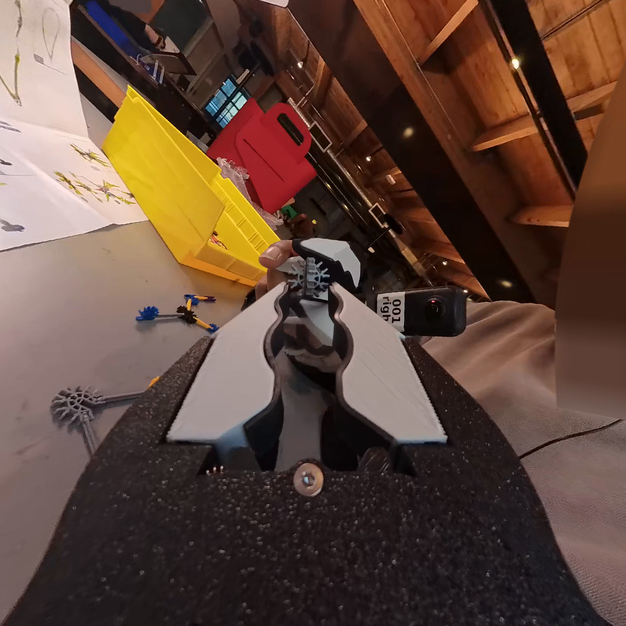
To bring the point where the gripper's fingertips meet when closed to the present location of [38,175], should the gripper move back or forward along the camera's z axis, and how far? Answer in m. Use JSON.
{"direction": "forward", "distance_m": 0.102}

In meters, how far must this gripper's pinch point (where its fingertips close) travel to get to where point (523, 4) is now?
3.27

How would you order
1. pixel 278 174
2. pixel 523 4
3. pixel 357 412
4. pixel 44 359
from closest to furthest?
pixel 357 412 < pixel 44 359 < pixel 278 174 < pixel 523 4

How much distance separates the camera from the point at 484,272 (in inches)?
170.98

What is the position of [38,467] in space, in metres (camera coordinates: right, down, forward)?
(-0.121, 0.068, 0.116)

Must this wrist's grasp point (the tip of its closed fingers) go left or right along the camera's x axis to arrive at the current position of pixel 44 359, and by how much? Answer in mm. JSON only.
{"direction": "left", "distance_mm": 151}

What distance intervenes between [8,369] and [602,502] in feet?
1.14

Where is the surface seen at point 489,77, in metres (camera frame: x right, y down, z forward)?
(1.919, -2.561, 2.859)

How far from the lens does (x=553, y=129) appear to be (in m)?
2.29

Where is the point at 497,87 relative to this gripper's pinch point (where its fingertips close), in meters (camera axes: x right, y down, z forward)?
(2.017, -2.456, 2.725)

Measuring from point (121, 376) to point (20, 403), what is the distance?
0.05 meters

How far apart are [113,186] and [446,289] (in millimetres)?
439

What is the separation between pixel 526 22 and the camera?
1975mm

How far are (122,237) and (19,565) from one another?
0.28 meters

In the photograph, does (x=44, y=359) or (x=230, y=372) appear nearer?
(x=230, y=372)

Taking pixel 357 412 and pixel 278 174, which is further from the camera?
pixel 278 174

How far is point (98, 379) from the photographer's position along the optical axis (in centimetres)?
16.3

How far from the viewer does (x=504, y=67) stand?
265.4cm

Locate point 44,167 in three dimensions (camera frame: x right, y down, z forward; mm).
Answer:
(-274, -148, 269)

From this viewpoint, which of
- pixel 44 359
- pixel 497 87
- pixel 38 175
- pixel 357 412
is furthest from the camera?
pixel 497 87

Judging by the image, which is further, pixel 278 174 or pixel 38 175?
pixel 278 174

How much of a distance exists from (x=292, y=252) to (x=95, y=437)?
6.21 inches

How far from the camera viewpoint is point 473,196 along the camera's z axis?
360.7 centimetres

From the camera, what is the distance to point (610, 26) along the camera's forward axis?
189.7cm

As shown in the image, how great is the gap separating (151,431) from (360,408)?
0.05 m

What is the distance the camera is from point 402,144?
3.74 metres

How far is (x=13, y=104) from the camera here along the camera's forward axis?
28.9cm
